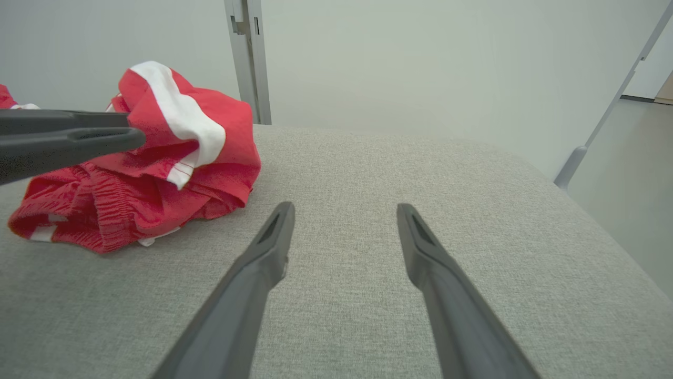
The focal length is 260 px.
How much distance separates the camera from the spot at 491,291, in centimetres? 20.0
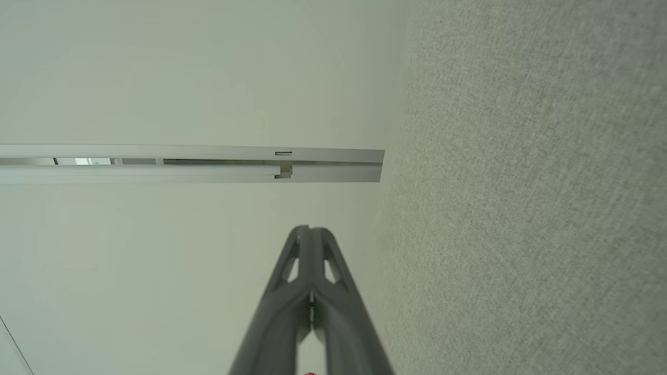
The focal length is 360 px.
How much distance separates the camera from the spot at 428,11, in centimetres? 31.4
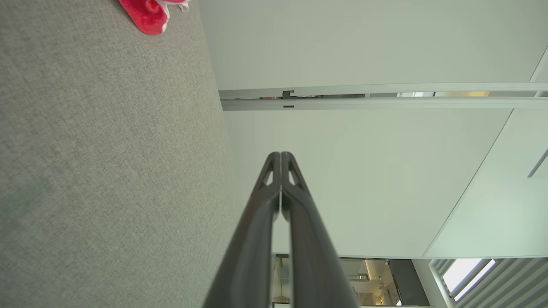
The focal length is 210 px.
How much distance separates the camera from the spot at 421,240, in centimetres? 111.4
